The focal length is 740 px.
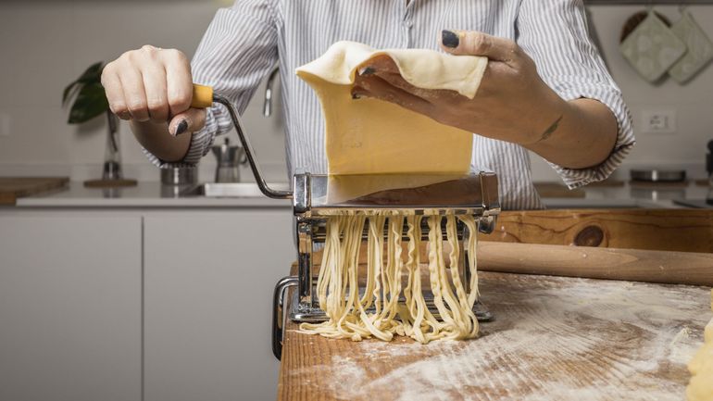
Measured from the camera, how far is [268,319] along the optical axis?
2.09 m

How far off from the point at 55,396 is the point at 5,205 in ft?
1.83

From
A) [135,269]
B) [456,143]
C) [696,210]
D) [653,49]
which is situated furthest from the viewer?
[653,49]

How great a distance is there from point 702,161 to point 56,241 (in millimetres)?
2247

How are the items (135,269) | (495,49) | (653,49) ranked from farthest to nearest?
1. (653,49)
2. (135,269)
3. (495,49)

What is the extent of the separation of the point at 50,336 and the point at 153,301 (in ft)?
1.00

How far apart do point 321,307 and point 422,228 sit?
15cm

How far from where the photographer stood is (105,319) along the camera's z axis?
208cm

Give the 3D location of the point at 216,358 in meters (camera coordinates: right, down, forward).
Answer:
(-0.40, 0.45, 2.10)

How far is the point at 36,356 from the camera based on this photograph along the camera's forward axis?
6.86ft

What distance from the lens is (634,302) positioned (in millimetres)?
960

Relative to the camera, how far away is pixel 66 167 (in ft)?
8.78

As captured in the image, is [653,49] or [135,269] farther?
[653,49]

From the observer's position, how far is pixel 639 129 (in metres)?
2.75

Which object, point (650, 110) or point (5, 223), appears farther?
point (650, 110)

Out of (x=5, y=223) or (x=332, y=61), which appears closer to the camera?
(x=332, y=61)

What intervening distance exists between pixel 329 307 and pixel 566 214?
588mm

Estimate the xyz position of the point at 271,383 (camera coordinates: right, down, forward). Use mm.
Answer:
(-242, 525, 2129)

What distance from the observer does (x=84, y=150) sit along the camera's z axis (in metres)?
2.69

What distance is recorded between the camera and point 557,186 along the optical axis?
8.02 ft

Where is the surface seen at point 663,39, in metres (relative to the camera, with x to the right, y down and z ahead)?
(1.11, -0.58, 2.68)

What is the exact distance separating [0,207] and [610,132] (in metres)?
1.71

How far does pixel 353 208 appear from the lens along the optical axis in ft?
2.67
